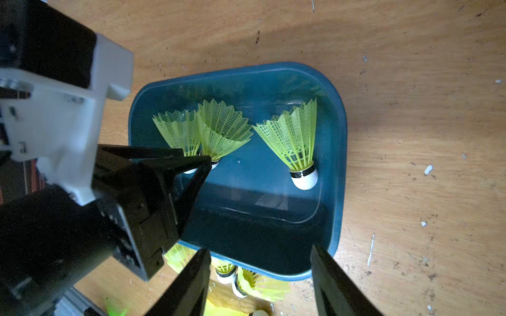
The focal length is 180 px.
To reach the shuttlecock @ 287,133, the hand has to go right.
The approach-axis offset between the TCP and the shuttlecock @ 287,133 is 8.2 cm.
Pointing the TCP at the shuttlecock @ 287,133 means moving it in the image up.
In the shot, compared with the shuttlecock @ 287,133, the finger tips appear lower.
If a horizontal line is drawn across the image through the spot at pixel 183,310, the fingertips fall above it.
